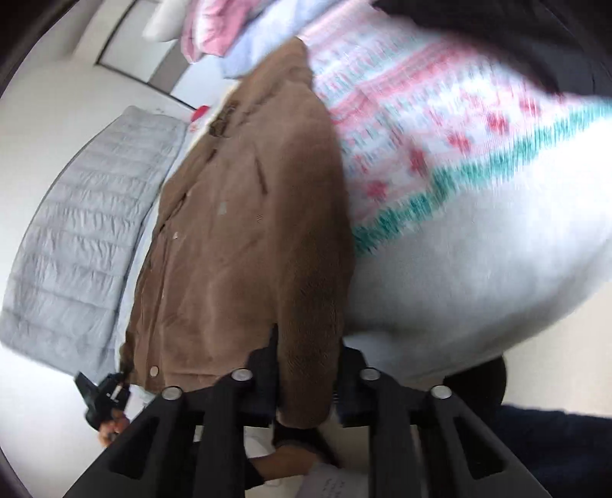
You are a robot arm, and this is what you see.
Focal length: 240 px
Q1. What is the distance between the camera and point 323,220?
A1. 4.1 in

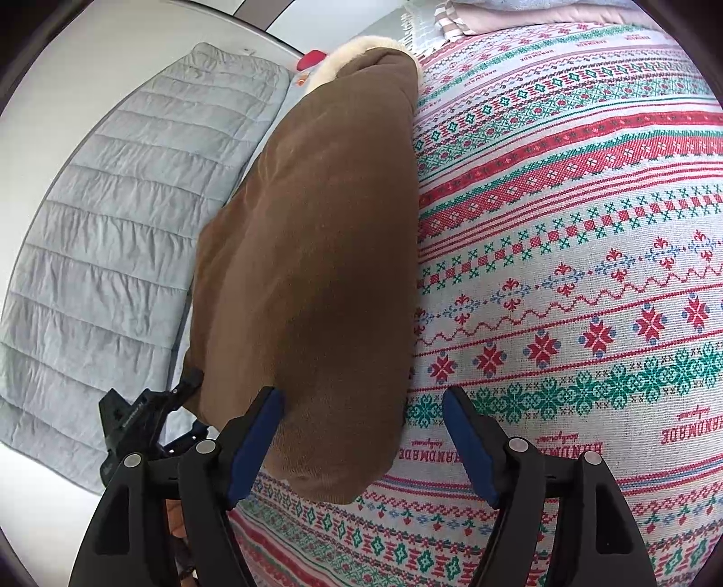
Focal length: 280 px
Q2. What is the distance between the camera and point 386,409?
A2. 5.4 in

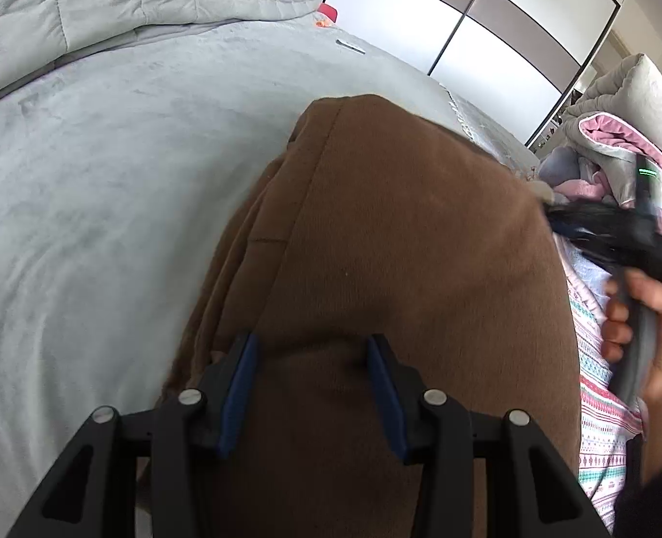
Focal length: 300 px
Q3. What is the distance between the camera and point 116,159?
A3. 7.2 in

